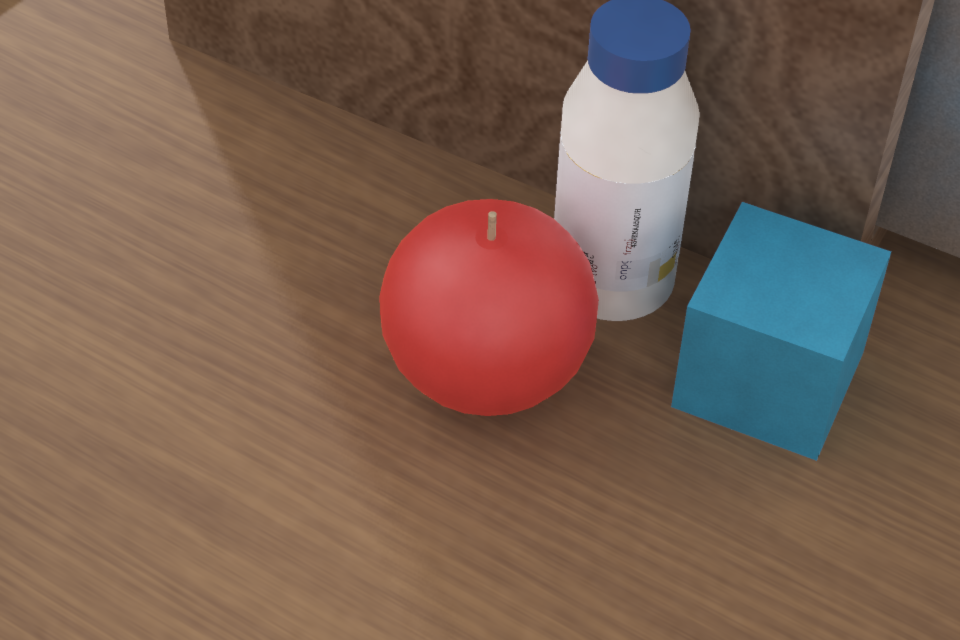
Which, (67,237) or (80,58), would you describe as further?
(80,58)

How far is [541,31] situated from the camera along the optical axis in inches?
24.02

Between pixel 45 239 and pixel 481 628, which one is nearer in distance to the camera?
pixel 481 628

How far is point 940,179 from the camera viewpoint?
1.982 ft

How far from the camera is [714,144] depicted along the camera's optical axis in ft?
1.99

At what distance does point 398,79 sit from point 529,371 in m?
0.15

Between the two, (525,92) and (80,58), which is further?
(80,58)

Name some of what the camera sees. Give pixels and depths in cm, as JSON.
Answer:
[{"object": "bottle", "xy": [629, 154], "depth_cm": 56.6}]

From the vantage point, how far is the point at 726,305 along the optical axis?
22.18 inches

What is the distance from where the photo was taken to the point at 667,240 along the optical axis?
60.2 cm

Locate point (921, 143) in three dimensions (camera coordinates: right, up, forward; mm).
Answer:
(143, 57, 598)

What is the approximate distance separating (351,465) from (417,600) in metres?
0.05

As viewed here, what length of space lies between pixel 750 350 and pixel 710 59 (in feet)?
0.31

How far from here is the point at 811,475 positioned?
1.914ft

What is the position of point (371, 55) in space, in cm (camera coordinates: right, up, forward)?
(-3.9, 9.4, 66.1)

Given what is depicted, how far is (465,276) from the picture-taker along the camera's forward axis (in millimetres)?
553

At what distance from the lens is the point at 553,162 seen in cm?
65.0

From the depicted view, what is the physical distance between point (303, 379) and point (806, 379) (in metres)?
0.16
